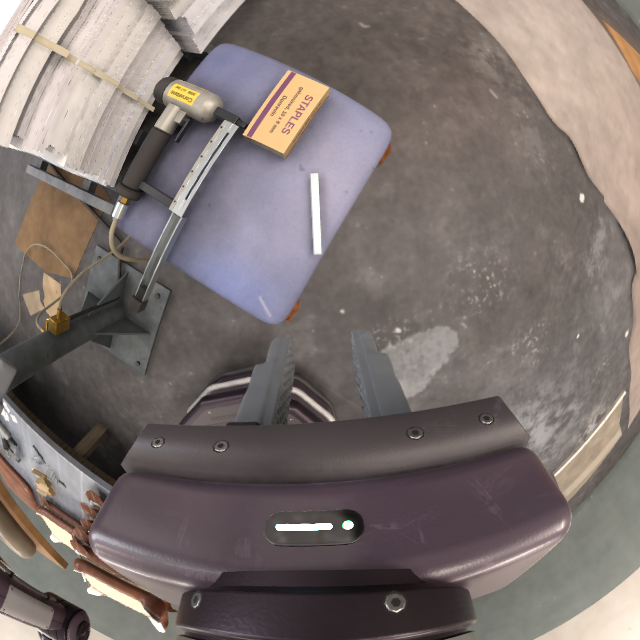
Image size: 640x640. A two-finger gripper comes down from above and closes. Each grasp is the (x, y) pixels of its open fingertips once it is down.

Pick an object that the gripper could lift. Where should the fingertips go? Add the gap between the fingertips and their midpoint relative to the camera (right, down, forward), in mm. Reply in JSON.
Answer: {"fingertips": [[304, 213], [328, 212]], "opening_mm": 33, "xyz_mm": [-5, -146, 374]}

